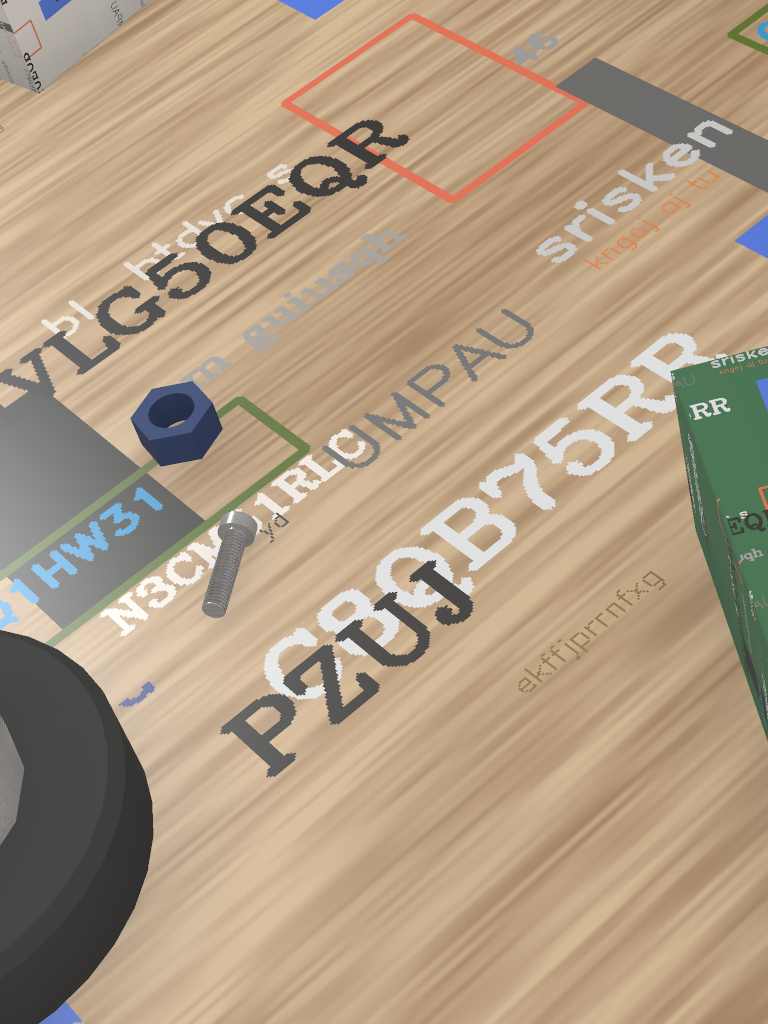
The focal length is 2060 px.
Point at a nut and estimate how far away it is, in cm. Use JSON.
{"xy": [170, 412], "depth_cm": 72.4}
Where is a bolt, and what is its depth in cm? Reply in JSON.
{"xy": [228, 560], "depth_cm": 66.4}
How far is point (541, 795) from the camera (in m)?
0.59
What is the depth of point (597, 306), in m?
0.72
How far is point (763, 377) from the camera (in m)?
0.58
